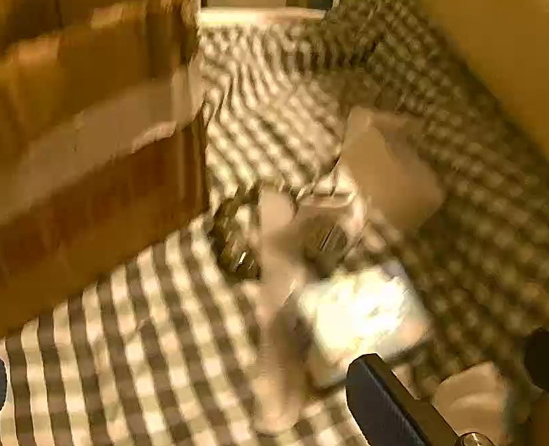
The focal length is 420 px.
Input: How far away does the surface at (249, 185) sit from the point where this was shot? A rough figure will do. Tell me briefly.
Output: About 12 in from the camera.
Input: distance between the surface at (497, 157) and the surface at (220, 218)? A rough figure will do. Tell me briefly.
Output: About 8 in apart.
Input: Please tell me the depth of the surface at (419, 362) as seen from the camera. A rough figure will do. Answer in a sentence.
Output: That's 9 in.
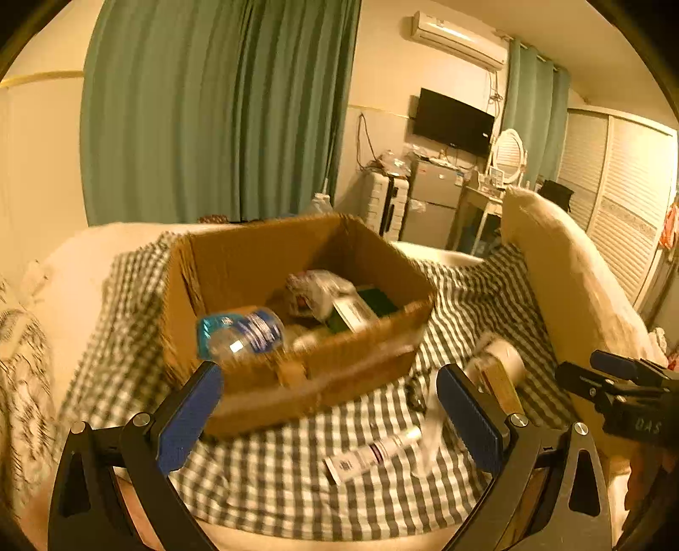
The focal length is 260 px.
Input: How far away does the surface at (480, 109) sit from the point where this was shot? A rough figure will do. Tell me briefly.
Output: About 61 in from the camera.
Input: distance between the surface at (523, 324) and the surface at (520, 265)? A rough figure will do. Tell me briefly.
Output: About 7 in apart.
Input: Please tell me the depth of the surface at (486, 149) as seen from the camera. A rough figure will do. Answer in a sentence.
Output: That's 68 in.
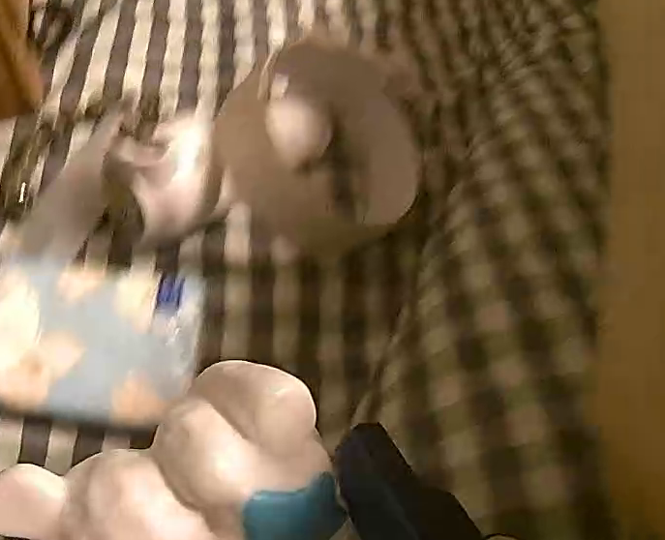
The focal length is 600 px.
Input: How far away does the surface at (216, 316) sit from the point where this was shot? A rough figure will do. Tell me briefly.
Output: About 8 in from the camera.
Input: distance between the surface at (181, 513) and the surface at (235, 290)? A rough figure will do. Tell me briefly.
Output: About 5 in apart.
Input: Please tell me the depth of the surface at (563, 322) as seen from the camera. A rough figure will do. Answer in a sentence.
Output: That's 7 in.
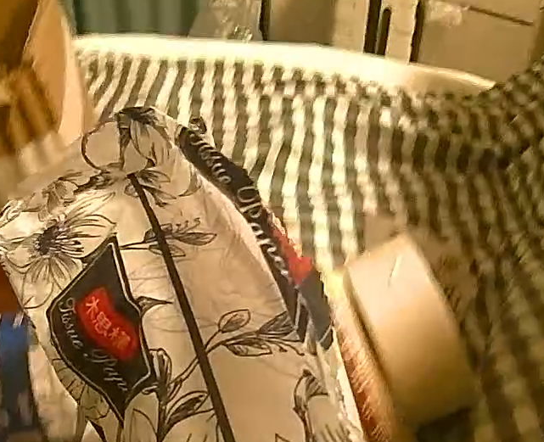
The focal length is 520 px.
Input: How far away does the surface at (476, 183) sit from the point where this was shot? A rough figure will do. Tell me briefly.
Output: About 15 in from the camera.
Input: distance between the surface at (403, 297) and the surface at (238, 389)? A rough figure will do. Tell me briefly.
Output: About 5 in apart.
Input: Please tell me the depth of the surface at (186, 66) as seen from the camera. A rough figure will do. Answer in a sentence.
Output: That's 20 in.
